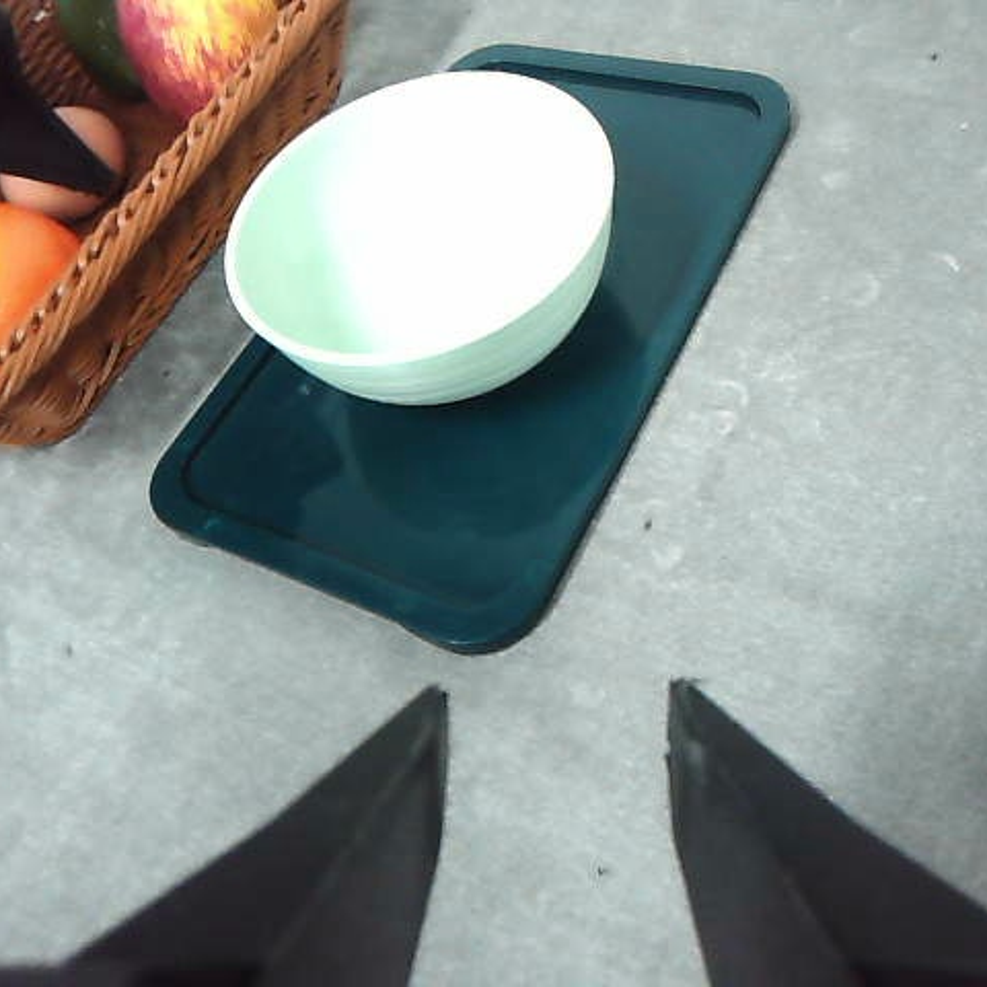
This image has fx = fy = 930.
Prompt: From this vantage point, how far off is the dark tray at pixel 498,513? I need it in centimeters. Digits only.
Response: 31.3

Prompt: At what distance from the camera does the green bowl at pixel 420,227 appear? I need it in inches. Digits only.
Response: 14.3

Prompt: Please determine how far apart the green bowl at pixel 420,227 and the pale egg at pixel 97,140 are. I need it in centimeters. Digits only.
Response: 15.9

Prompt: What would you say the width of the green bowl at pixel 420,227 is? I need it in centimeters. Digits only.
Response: 13.1

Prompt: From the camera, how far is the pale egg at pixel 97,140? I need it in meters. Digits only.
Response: 0.404

